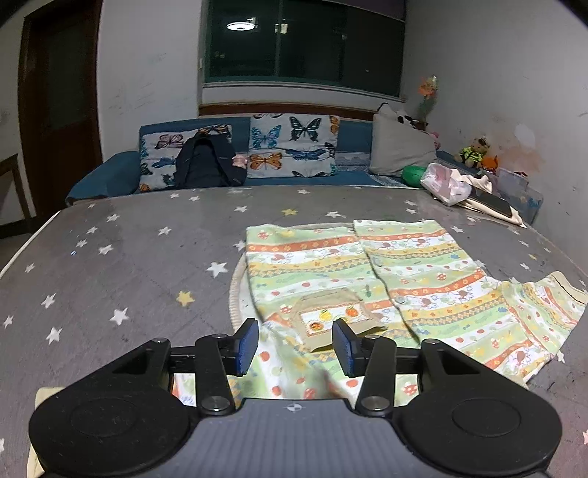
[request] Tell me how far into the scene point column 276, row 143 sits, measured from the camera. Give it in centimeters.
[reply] About 167.6 centimeters
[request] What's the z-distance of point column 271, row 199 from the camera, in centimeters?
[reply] About 50.3 centimeters
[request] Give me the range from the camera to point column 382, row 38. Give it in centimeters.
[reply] About 211.9 centimeters
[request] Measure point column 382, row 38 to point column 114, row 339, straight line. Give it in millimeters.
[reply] About 3296 millimeters
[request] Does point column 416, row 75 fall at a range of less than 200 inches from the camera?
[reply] Yes
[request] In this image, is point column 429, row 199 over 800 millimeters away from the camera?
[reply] No
